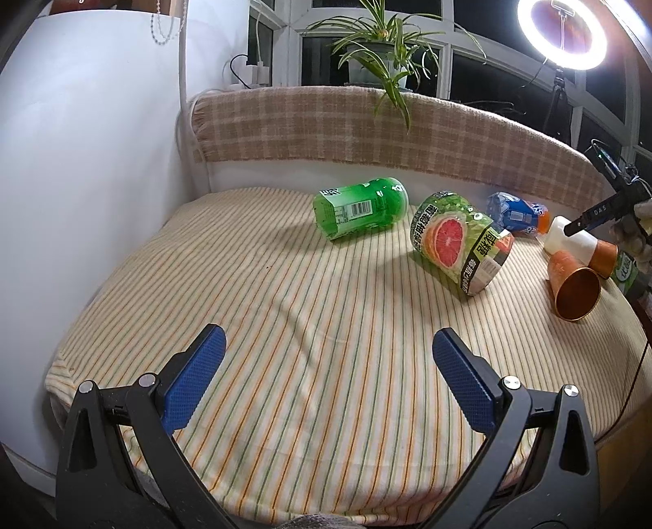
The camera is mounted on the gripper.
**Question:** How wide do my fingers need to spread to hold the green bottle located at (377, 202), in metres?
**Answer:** 0.057m

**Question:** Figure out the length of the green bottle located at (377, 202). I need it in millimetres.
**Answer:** 127mm

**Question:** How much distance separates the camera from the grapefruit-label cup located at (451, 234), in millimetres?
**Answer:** 225mm

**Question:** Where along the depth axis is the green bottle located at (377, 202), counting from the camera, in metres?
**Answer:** 0.307m

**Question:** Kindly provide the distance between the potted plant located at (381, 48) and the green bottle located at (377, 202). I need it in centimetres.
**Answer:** 35.9cm

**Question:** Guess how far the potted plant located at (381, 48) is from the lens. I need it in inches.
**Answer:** 14.3in

